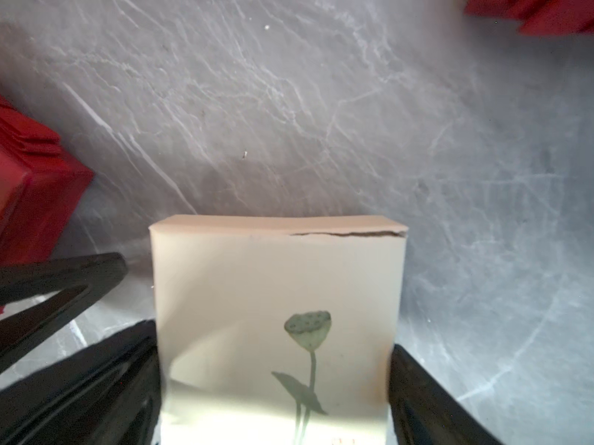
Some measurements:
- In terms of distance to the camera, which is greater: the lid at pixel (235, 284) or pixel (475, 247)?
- Pixel (475, 247)
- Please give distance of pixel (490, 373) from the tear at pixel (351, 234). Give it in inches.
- Around 4 inches
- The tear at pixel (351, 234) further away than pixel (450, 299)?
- No
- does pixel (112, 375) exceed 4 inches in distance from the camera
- No
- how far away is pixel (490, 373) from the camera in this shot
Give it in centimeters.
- Around 13 centimeters
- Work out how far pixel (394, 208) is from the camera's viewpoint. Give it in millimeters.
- Around 122 millimeters
